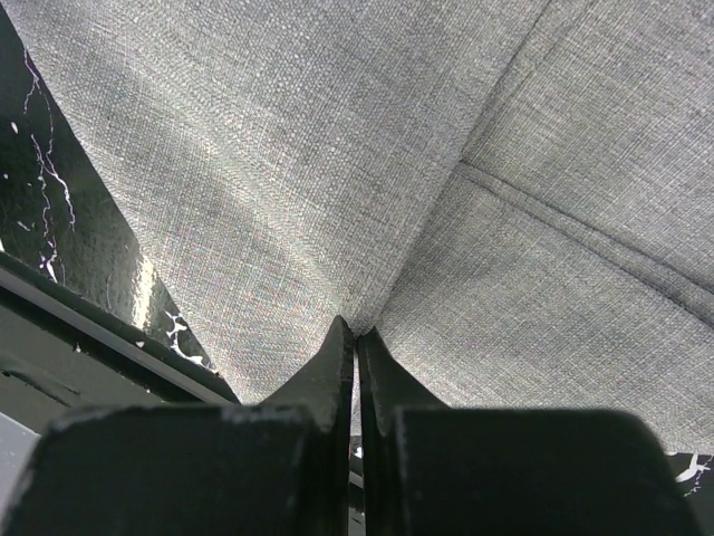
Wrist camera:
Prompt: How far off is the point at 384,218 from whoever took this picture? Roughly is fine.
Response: 13 cm

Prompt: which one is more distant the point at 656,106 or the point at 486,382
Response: the point at 486,382

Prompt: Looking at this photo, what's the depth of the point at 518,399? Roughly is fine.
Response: 16 cm

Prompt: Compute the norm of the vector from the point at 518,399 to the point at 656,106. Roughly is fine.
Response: 10 cm

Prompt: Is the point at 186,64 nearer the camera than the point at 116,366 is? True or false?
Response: true

